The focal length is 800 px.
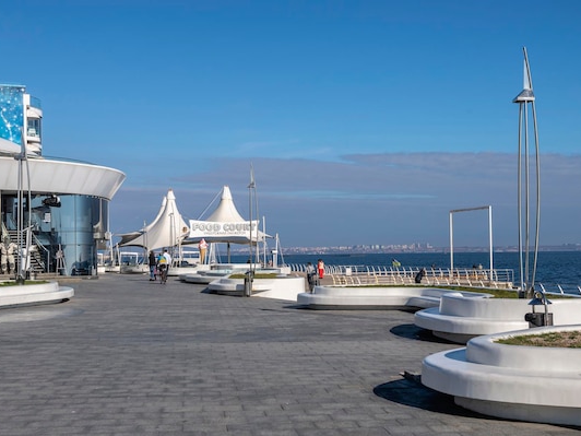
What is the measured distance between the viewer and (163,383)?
1013 centimetres

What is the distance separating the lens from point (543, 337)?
361 inches

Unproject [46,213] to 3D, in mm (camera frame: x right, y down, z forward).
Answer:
(-13767, -246, 45251)

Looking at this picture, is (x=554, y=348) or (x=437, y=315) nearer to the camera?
(x=554, y=348)

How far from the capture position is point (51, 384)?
33.0ft

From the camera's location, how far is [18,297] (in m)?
22.7

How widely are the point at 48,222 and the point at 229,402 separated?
127ft

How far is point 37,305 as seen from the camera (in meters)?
23.6

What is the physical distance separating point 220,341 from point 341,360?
3.42 metres

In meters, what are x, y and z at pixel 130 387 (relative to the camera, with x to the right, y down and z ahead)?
(-1.96, 2.07, 9.80)

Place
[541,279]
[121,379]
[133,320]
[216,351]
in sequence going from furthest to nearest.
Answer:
[541,279]
[133,320]
[216,351]
[121,379]

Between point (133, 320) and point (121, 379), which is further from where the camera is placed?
point (133, 320)

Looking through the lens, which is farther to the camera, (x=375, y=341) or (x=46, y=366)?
(x=375, y=341)

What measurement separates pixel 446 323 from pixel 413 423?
21.4 feet

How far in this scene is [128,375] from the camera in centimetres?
1073

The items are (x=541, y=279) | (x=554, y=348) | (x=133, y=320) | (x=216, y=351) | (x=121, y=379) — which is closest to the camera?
(x=554, y=348)

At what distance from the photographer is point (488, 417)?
310 inches

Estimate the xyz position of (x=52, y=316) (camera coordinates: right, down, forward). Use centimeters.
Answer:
(-599, 248, 2021)

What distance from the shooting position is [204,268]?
173ft

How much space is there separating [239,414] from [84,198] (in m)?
40.5

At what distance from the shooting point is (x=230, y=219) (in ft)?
194

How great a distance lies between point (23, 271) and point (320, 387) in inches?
866

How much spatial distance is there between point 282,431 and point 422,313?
27.4ft
